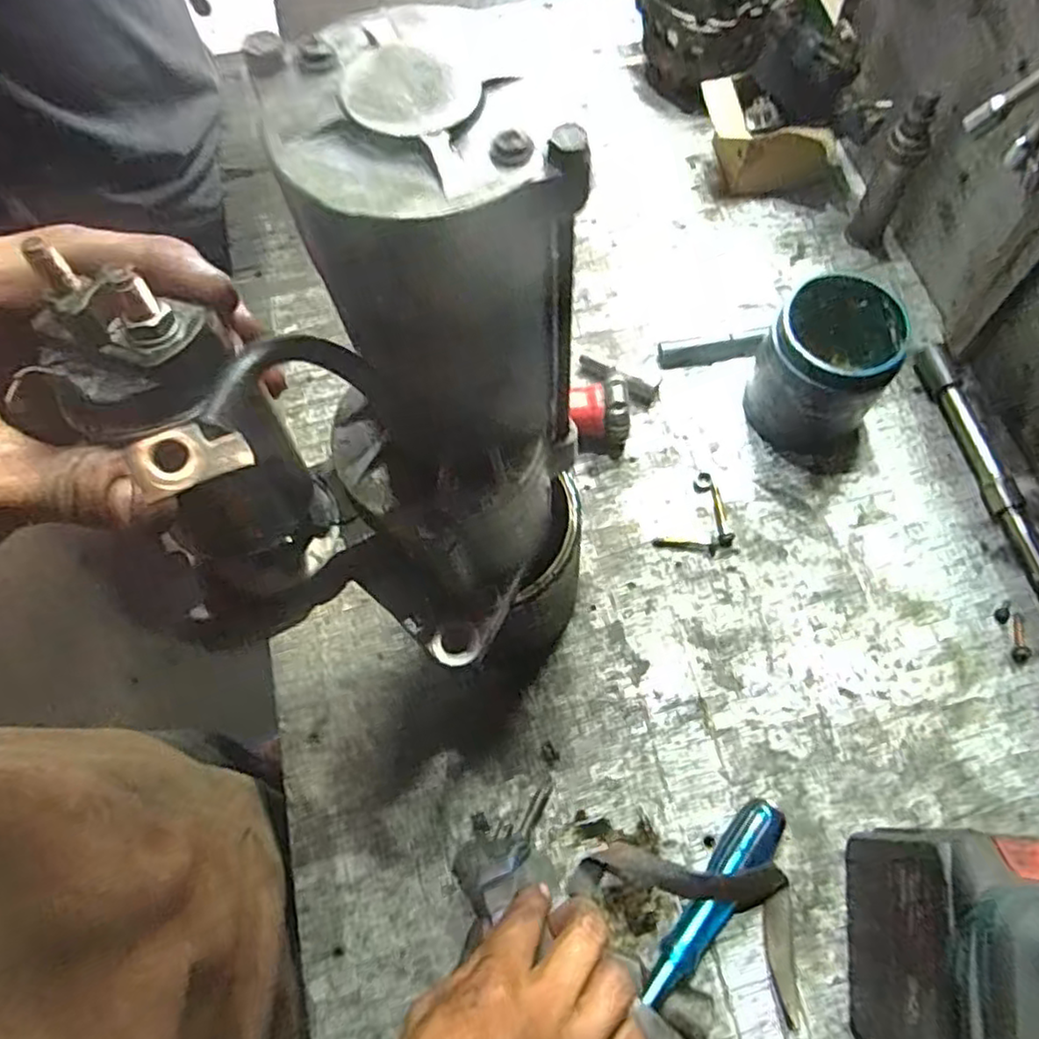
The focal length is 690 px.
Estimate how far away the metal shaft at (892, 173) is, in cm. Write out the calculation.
Endpoints: (928, 94), (861, 249)
True size ≈ 13.7 cm
Apparent size = √((928 - 861)² + (249 - 94)²) = 169 px
Distance from the camera = focal length · true size / apparent size = 690 · 13.7 / 169 = 55.9 cm
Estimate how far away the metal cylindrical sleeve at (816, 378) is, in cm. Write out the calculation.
Endpoints: (876, 282), (771, 449)
True size ≈ 14.5 cm
Apparent size = √((876 - 771)² + (449 - 282)²) = 197 px
Distance from the camera = focal length · true size / apparent size = 690 · 14.5 / 197 = 50.8 cm
